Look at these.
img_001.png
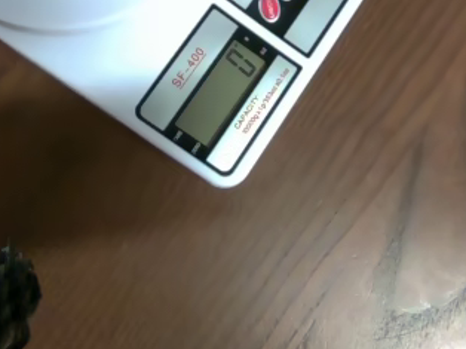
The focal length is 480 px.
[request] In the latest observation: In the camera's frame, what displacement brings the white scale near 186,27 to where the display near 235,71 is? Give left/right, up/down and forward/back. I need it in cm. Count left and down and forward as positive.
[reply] (-2.4, +2.2, +0.2)
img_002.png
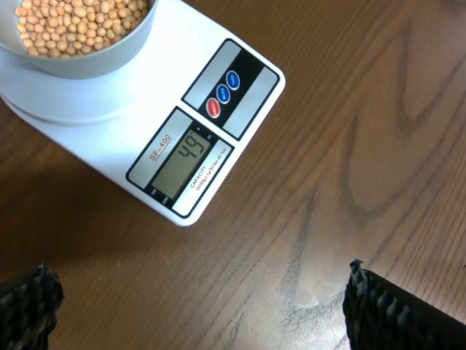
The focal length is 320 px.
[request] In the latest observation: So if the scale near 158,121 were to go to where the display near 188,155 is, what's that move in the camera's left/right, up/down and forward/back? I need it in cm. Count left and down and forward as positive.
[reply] (-2.2, +2.5, +0.1)
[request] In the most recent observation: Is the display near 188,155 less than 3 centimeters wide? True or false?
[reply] True.
